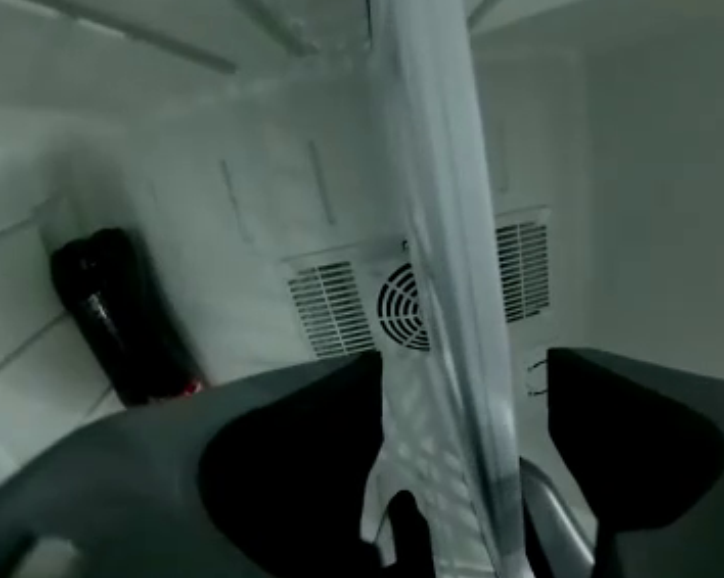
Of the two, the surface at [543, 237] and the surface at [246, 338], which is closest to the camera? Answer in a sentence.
Of the surface at [543, 237] and the surface at [246, 338], the lower depth value goes to the surface at [543, 237].
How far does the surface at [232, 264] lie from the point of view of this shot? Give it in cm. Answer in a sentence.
Looking through the camera, the surface at [232, 264] is about 20.4 centimetres away.
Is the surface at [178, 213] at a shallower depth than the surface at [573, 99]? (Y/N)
N
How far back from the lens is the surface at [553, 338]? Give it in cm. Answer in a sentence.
In this image, the depth of the surface at [553, 338] is roughly 22.5 centimetres.
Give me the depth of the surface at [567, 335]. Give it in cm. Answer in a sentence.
The distance between the lens and the surface at [567, 335] is 22.4 centimetres.
